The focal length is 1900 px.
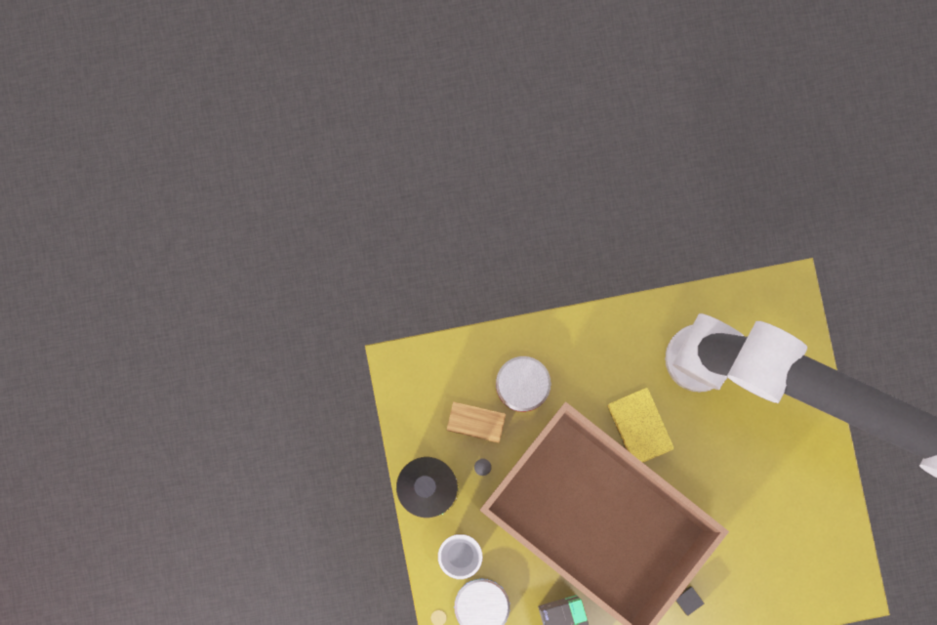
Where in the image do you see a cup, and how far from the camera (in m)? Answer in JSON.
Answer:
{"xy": [460, 557], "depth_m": 2.952}

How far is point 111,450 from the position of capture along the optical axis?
372.3cm

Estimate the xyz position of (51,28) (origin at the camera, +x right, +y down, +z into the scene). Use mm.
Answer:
(-835, -568, 3808)

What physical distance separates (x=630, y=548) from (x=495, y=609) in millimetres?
231

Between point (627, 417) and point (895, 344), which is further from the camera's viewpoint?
point (895, 344)

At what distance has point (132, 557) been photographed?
370.2 cm

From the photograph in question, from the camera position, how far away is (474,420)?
115.62 inches

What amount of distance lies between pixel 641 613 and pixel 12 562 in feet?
4.600

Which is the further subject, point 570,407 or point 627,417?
point 627,417

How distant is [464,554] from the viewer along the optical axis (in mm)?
2952

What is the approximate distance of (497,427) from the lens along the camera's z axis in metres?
2.935

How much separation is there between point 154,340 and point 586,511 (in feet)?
3.773

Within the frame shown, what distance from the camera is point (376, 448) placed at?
12.207ft

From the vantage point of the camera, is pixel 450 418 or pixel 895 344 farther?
pixel 895 344

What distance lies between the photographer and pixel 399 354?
298.8cm

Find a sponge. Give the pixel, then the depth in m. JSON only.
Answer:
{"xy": [640, 426], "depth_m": 2.948}

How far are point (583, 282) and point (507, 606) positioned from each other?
3.265 ft

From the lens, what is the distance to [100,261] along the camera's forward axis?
376.1 centimetres

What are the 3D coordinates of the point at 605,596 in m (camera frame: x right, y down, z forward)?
(0.212, 0.439, 2.946)
